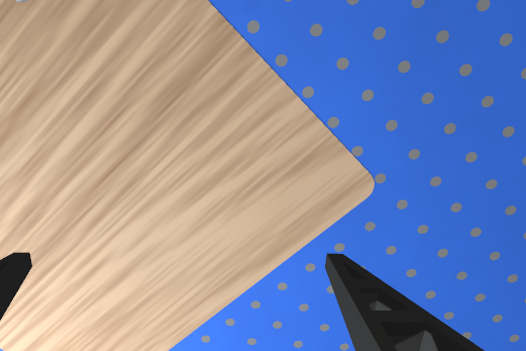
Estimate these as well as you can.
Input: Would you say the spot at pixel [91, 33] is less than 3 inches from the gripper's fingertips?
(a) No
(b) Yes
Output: (a)
